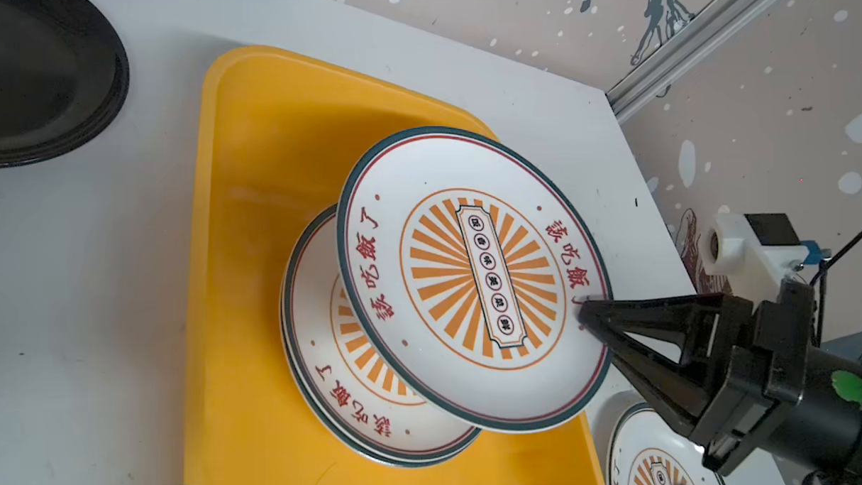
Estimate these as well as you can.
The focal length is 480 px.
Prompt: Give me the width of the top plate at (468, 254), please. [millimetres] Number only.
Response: 176

